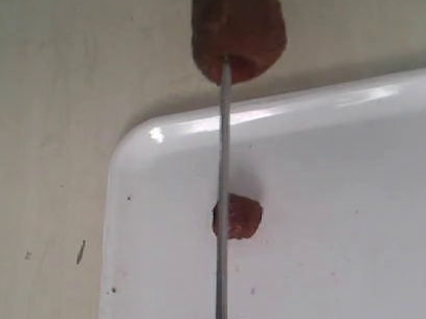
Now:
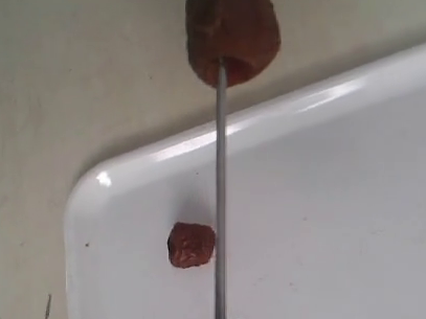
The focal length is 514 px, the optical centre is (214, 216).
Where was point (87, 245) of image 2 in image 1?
[129, 198]
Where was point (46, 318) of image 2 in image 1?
[77, 263]
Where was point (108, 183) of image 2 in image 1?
[159, 140]
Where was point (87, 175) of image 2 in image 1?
[137, 128]
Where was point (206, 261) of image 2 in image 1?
[249, 236]
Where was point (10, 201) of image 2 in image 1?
[55, 142]
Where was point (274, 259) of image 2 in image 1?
[318, 245]
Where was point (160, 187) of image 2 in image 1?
[211, 154]
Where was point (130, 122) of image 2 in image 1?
[187, 83]
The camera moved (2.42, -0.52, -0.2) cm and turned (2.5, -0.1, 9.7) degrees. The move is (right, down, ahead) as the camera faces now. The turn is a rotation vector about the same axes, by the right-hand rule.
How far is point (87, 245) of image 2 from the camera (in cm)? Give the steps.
Same point in image 1: (129, 198)
Lens distortion: small
Without the rotation = (129, 198) rotated by (-2.5, 0.1, -9.7) degrees = (130, 235)
Disparity in x = 130 - 87 = 43 px
Pixels from centre = 130 - 214 = -84 px
Depth = (focal length * move right - pixels from centre * move ahead) / disparity = (514 * 2.42 - (-84) * (-0.2)) / 43 = (1243.88 - 16.8) / 43 = 1227.08 / 43 = 28.5 cm
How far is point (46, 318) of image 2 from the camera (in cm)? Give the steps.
Same point in image 1: (77, 263)
Lens distortion: small
Without the rotation = (77, 263) rotated by (-2.5, 0.1, -9.7) degrees = (89, 308)
Disparity in x = 89 - 46 = 43 px
Pixels from centre = 89 - 214 = -125 px
Depth = (focal length * move right - pixels from centre * move ahead) / disparity = (514 * 2.42 - (-125) * (-0.2)) / 43 = (1243.88 - 25) / 43 = 1218.88 / 43 = 28.3 cm
